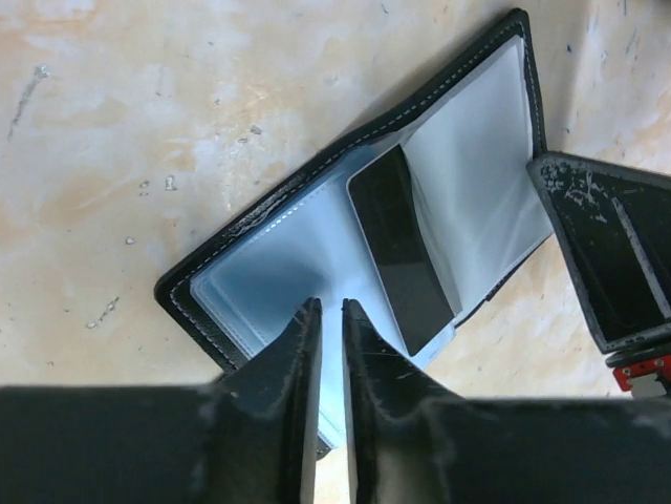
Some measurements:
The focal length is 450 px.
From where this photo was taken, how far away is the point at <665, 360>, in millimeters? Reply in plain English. The camera sees the point at <665, 360> at a depth of 143 mm.
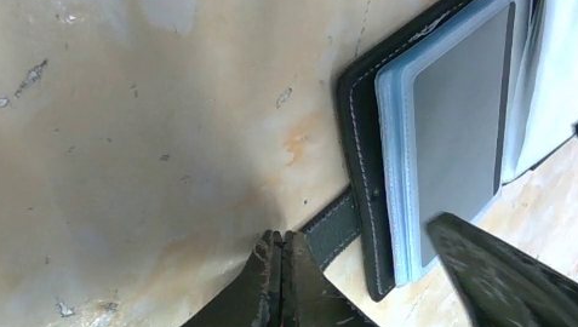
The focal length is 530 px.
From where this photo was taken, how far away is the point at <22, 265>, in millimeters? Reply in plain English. The camera sees the point at <22, 265> at a depth of 103 mm.
